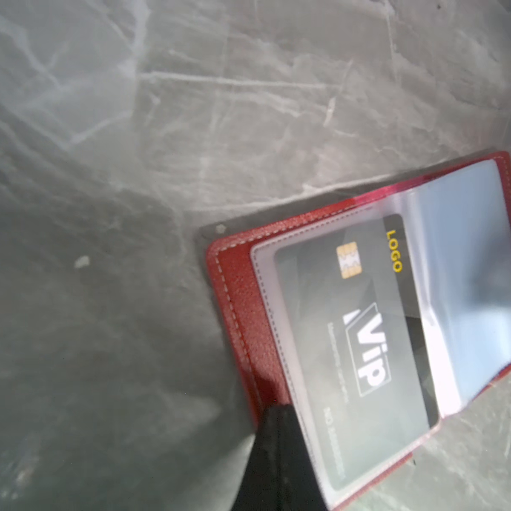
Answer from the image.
**Question:** How far from the camera would you say the dark credit card located at <344, 274> is? Reply in plain English.
**Answer:** Around 107 millimetres.

**Question:** Measure longest side of the dark credit card located at <344, 274>. Reply in plain English.
**Answer:** It measures roughly 89 millimetres.

